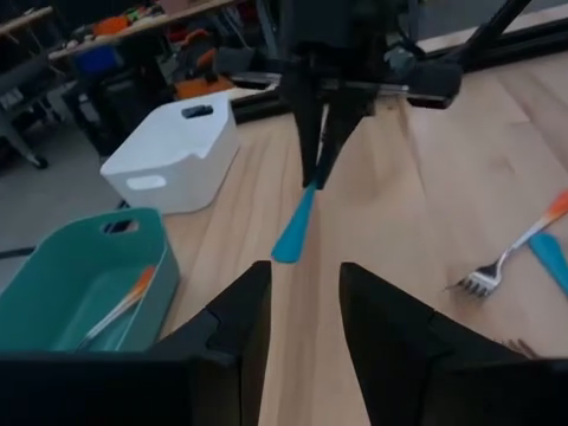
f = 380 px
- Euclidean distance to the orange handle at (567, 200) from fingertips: 345 mm
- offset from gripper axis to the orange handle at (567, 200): 252 mm right, 48 mm down
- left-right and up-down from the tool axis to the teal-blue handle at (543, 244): 211 mm right, 74 mm down
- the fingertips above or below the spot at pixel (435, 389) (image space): above
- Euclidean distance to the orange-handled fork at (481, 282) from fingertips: 253 mm
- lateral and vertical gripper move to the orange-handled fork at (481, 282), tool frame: 154 mm right, 99 mm down
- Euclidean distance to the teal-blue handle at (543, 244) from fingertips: 296 mm
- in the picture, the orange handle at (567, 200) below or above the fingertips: above
